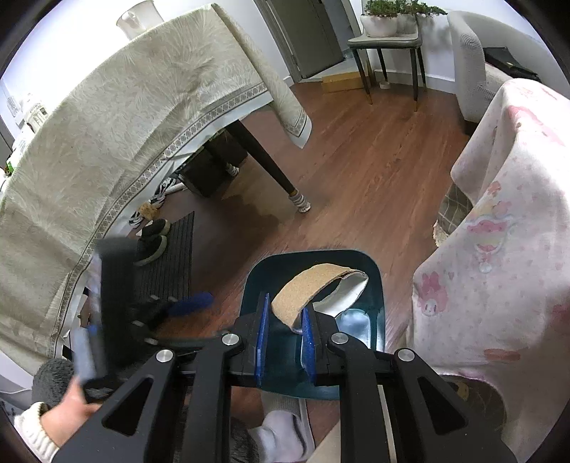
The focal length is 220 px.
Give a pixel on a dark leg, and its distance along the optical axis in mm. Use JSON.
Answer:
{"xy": [264, 161], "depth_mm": 611}

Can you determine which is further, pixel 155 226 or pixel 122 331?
pixel 155 226

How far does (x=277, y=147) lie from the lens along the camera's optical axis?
111.9cm

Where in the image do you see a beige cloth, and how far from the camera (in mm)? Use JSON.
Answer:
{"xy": [125, 118], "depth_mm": 255}

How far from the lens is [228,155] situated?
106.6 centimetres

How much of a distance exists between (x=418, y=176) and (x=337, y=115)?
0.669 meters

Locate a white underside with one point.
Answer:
(345, 297)

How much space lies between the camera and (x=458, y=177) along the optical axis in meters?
0.231

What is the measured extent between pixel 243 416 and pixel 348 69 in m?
2.551

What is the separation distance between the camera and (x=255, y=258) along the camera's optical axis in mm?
761

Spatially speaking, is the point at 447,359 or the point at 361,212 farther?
the point at 361,212

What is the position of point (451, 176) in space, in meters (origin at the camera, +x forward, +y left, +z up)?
(0.250, -0.254, 0.098)

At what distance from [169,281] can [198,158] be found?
59.3 cm

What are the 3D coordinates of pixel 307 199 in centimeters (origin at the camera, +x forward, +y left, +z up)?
(82.1, -8.8, 15.7)

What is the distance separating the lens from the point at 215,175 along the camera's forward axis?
3.524 feet

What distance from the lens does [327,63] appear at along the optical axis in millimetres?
1838

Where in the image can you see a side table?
[389,42]

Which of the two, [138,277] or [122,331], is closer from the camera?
[122,331]

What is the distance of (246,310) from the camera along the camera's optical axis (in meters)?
0.353

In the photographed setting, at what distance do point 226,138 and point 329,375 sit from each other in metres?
1.148

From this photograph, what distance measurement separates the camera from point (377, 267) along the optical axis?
0.947 feet
